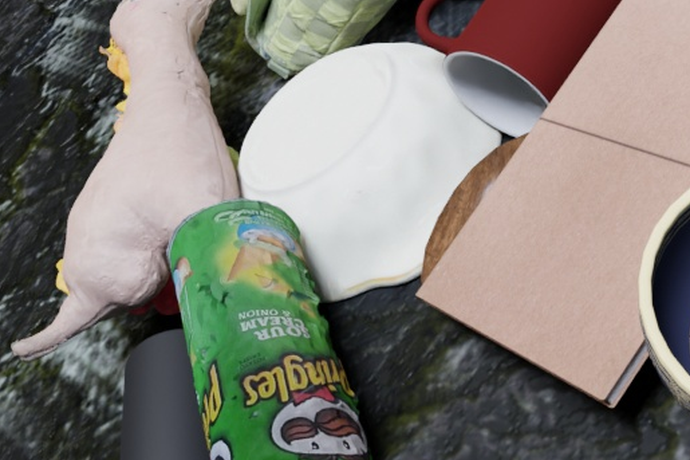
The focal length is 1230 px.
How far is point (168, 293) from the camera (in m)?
0.761
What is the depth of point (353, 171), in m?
0.695
